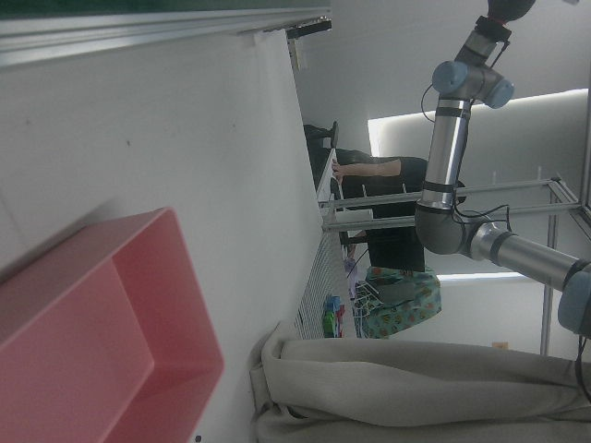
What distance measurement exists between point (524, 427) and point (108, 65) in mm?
921

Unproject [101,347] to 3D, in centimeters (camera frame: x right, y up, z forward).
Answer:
(-22.4, -14.6, 48.7)

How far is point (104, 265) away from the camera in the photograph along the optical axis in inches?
19.77

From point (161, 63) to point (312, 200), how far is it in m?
0.969

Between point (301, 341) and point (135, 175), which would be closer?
point (135, 175)

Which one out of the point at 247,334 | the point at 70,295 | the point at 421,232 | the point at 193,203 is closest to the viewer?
the point at 70,295

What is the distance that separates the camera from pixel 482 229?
1093 millimetres

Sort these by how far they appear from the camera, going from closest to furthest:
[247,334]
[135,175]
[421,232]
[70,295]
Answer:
[70,295] → [135,175] → [247,334] → [421,232]

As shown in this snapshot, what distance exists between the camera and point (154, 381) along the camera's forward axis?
1.815 feet

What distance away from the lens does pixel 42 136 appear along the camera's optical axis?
0.435 meters

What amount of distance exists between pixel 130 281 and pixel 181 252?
8.8 centimetres

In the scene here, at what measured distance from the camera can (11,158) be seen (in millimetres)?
399

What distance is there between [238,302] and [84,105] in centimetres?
49.2

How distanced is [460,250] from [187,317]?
823 millimetres

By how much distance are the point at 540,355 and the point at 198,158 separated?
776 mm

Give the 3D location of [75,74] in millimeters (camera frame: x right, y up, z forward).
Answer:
(-254, 166, 487)

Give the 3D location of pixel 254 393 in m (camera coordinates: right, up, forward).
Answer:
(-0.091, -0.367, 0.897)

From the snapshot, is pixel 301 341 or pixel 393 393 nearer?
pixel 393 393

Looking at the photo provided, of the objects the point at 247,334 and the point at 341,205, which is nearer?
the point at 247,334

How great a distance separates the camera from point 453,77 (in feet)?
3.301

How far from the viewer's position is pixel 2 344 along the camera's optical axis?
269 mm

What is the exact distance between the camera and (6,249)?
1.271 ft

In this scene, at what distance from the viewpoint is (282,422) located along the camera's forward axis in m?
0.865
